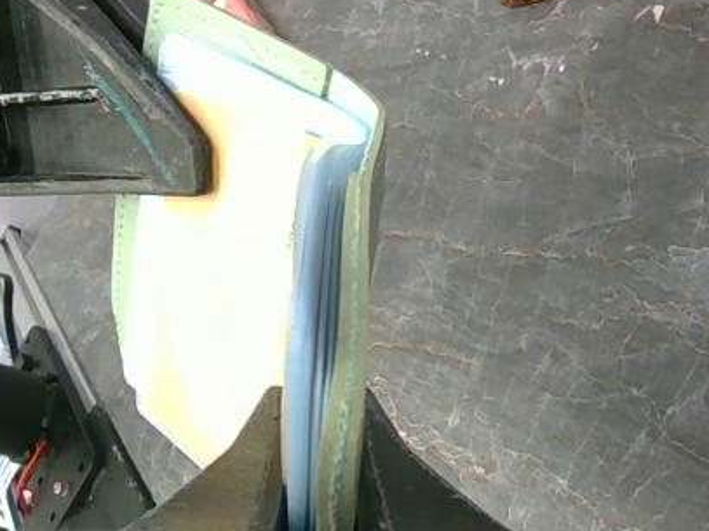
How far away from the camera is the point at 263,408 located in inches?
5.01

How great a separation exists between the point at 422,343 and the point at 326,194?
0.236 meters

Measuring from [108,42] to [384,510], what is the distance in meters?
0.136

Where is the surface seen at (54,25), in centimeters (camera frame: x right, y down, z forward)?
(-7.4, -5.9, 18.7)

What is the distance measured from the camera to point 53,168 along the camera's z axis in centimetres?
20.0

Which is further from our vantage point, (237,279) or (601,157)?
(601,157)

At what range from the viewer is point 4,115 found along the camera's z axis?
8.01 inches

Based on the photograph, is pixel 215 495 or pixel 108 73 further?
pixel 108 73

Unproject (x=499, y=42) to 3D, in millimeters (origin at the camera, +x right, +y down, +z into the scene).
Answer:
(68, -105, 366)

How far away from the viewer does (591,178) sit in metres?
0.300

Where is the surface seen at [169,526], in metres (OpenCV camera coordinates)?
(-0.020, 0.028, 0.078)

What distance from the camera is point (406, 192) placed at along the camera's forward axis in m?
0.371

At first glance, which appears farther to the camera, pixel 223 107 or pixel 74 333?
pixel 74 333

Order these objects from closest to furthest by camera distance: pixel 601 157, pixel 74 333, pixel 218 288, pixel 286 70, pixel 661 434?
pixel 286 70 < pixel 218 288 < pixel 661 434 < pixel 601 157 < pixel 74 333

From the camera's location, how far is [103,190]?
185 mm

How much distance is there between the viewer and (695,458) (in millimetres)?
232

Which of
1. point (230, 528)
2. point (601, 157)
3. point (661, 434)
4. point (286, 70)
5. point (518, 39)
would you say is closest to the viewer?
point (230, 528)

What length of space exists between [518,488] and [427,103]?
19.9 centimetres

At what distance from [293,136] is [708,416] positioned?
165 millimetres

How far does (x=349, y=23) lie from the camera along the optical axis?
1.522 ft

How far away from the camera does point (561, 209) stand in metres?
0.303

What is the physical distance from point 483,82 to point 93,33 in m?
0.223

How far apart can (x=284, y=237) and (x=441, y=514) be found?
84mm
